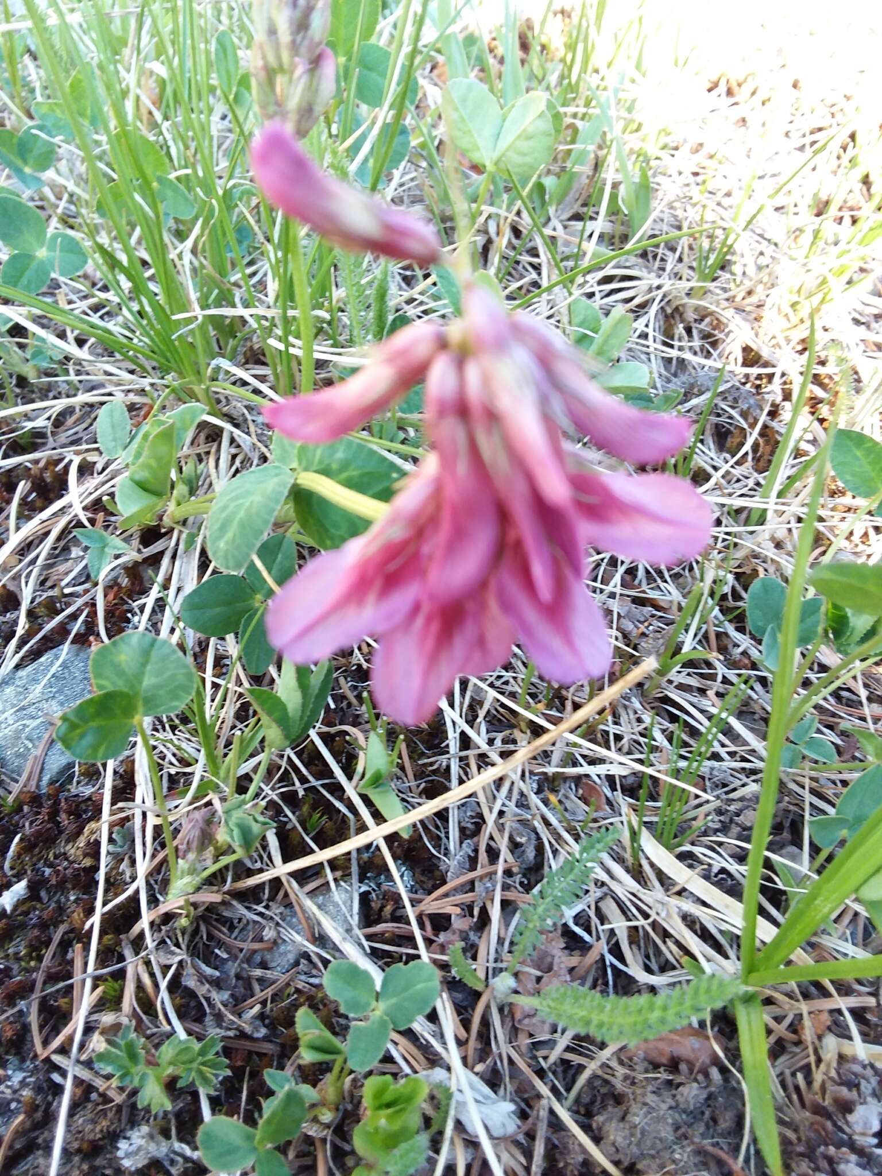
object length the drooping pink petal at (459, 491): 0.8 inches
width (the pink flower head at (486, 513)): 1.4 inches
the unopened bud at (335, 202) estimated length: 0.7 inches
